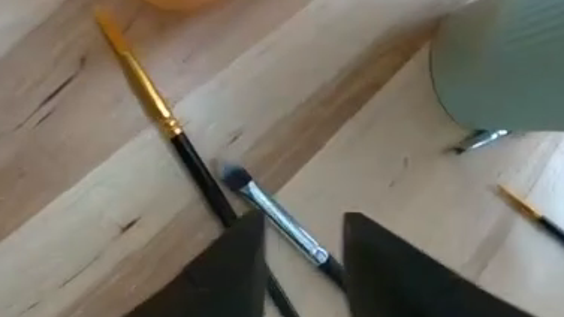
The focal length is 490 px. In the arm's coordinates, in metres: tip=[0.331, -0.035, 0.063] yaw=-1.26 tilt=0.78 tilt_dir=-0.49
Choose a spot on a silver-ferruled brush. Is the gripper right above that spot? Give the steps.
Silver-ferruled brush: pixel (277, 217)
Spot straight below the gripper: (189, 237)
Error right in the picture ≈ 0.030 m
Error up in the picture ≈ 0.007 m
Picture right, in the arm's axes = (cos(yaw), sin(yaw)) = (cos(-1.26), sin(-1.26)) = (0.306, -0.952)
Picture up, in the arm's axes = (-sin(yaw), cos(yaw)) = (0.952, 0.306)
Move = error right × picture right + error up × picture up = 0.030 × (0.306, -0.952) + 0.007 × (0.952, 0.306) = (0.016, -0.026) m
Target = tip + move = (0.331, -0.035) + (0.016, -0.026) = (0.347, -0.061) m
Distance to move = √(0.016² + (-0.026)²) = 0.031 m
Lined up (within 0.02 m)? 0.031 ≥ 0.02, so no
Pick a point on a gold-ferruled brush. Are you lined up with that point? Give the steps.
Gold-ferruled brush: pixel (142, 82)
Spot straight below the gripper: (189, 237)
Error right in the picture ≈ -0.019 m
Error up in the picture ≈ 0.047 m
Picture right, in the arm's axes = (cos(yaw), sin(yaw)) = (cos(-1.26), sin(-1.26)) = (0.306, -0.952)
Picture up, in the arm's axes = (-sin(yaw), cos(yaw)) = (0.952, 0.306)
Move = error right × picture right + error up × picture up = -0.019 × (0.306, -0.952) + 0.047 × (0.952, 0.306) = (0.039, 0.032) m
Target = tip + move = (0.331, -0.035) + (0.039, 0.032) = (0.370, -0.003) m
Distance to move = √(0.039² + 0.032²) = 0.050 m
Lined up (within 0.02 m)? 0.050 ≥ 0.02, so no
